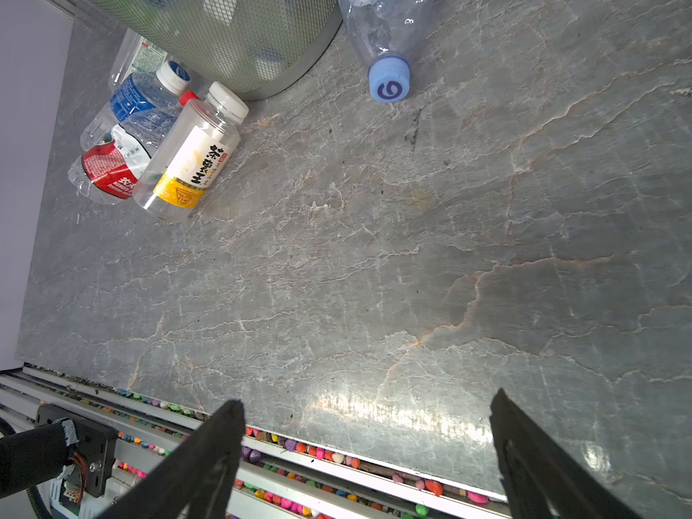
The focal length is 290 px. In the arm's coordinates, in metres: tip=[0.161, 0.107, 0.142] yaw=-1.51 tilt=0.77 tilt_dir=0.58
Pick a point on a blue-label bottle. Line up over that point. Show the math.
Blue-label bottle: pixel (140, 100)
Going straight down, the gripper lands at: (443, 354)
Error right in the picture ≈ -0.328 m
Error up in the picture ≈ 0.259 m
Picture right, in the arm's axes = (cos(yaw), sin(yaw)) = (cos(-1.51), sin(-1.51)) = (0.061, -0.998)
Picture up, in the arm's axes = (-sin(yaw), cos(yaw)) = (0.998, 0.061)
Move = error right × picture right + error up × picture up = -0.328 × (0.061, -0.998) + 0.259 × (0.998, 0.061) = (0.238, 0.343) m
New position = tip + move = (0.161, 0.107) + (0.238, 0.343) = (0.399, 0.450) m
Length of the move = √(0.238² + 0.343²) = 0.417 m
Lined up before moving (within 0.02 m)? 0.417 ≥ 0.02, so no
